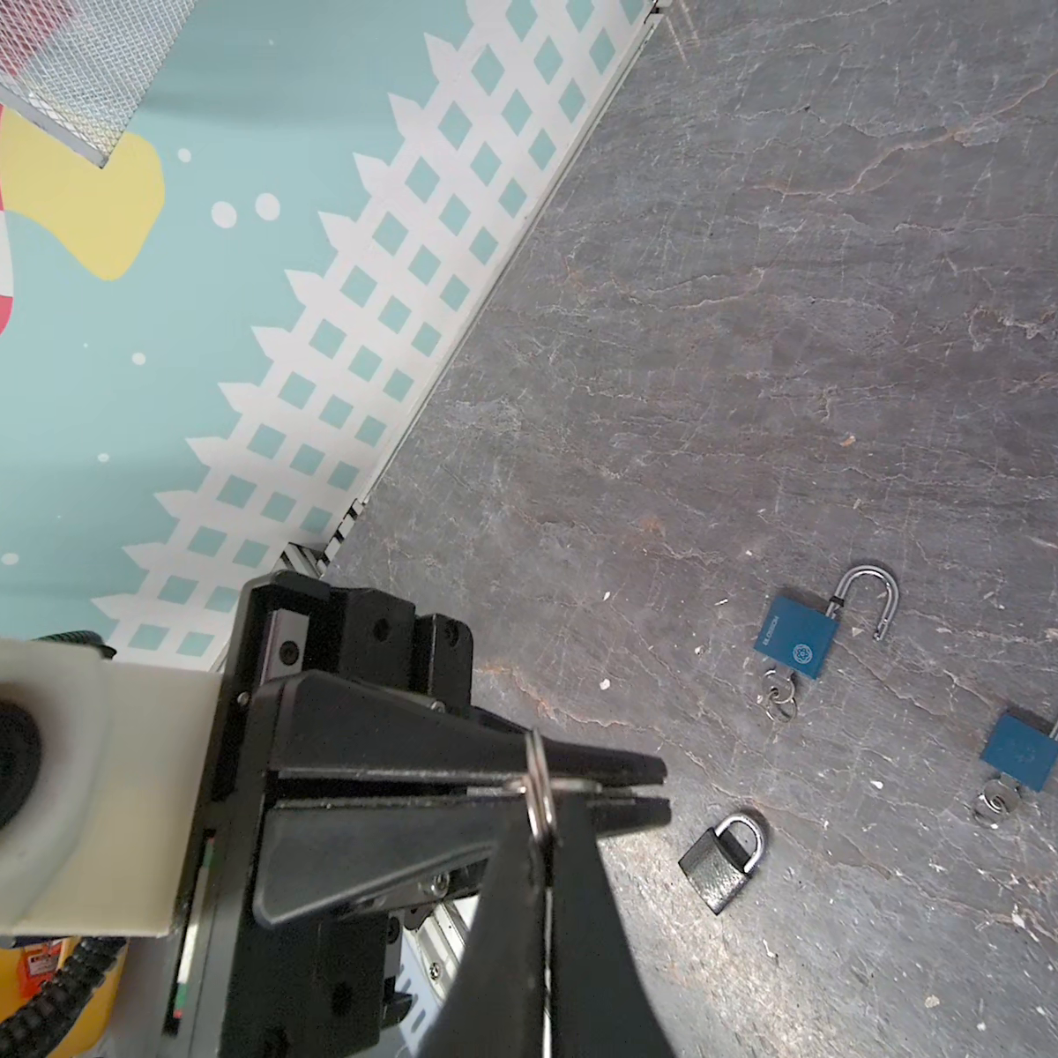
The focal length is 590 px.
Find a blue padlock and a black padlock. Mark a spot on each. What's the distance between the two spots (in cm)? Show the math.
Blue padlock: pixel (1024, 751), depth ≈ 28.2 cm
Black padlock: pixel (712, 868), depth ≈ 34.4 cm
Difference across the image ≈ 15.8 cm
Depth difference = 34.4 − 28.2 = 6.2 cm
Straight-line distance = √(difference across the image² + depth difference²) = √(15.8² + 6.2²) = 17.0 cm
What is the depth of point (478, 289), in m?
0.706
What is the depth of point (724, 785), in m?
0.360
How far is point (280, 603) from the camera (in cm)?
15.8
